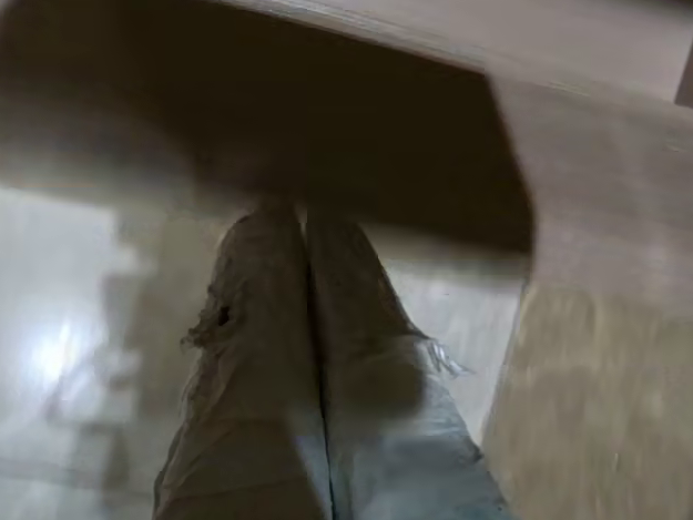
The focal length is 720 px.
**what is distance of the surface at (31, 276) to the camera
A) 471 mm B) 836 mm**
A)

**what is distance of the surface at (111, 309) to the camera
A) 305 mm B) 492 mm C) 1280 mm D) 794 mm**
B)

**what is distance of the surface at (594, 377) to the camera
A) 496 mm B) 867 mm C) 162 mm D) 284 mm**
A)

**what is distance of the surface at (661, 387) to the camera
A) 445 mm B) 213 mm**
A)

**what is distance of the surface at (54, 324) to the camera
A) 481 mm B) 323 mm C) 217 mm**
A)

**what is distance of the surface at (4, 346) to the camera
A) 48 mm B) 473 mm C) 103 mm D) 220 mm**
B)

